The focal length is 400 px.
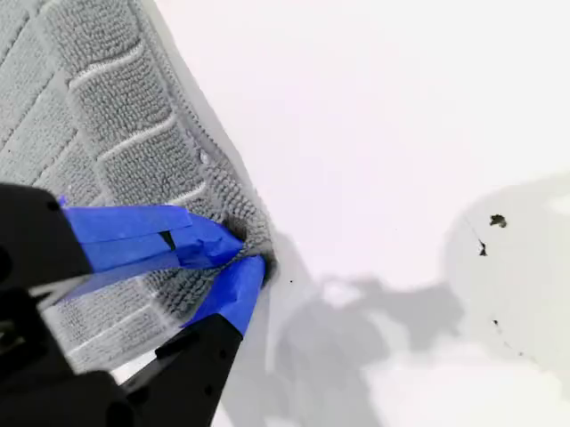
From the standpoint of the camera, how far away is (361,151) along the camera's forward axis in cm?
11.9

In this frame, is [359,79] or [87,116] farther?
[87,116]

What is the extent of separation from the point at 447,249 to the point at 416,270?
1.1cm

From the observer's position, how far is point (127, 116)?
6.21 inches

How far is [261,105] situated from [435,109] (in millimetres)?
54

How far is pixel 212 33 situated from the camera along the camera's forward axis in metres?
0.135

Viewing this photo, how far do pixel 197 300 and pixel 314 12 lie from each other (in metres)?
0.110

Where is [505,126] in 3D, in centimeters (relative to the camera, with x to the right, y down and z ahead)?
(5.6, -2.2, 10.4)

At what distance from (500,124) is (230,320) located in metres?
0.089

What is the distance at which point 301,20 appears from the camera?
0.121 m

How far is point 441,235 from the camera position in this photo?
0.377ft

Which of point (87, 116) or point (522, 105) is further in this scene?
point (87, 116)

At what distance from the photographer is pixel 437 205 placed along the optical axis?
114 millimetres

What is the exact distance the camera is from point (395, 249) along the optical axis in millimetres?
121

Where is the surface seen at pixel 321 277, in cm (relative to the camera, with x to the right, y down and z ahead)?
(1.1, 2.1, 13.2)

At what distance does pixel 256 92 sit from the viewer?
131 mm

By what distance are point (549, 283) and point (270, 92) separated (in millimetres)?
96

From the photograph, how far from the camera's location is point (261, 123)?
0.131 m

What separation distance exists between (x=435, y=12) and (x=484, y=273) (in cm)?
7.1

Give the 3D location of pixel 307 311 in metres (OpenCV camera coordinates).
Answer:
(0.007, 0.033, 0.137)
